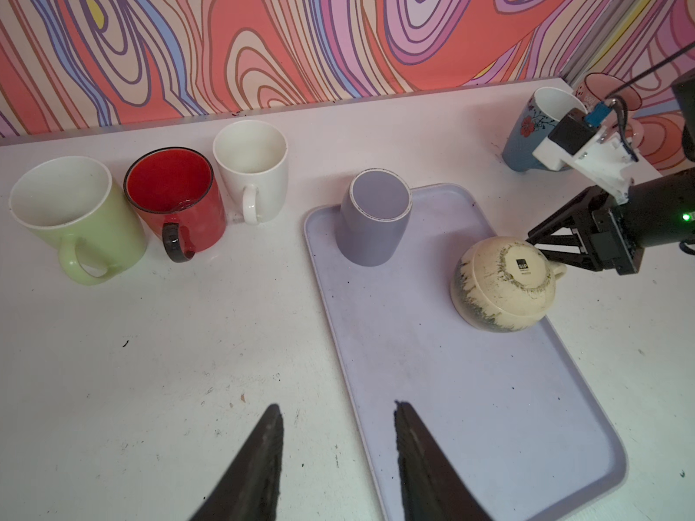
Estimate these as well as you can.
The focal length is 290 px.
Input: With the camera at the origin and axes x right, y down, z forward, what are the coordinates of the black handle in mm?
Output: (-167, -27, 292)
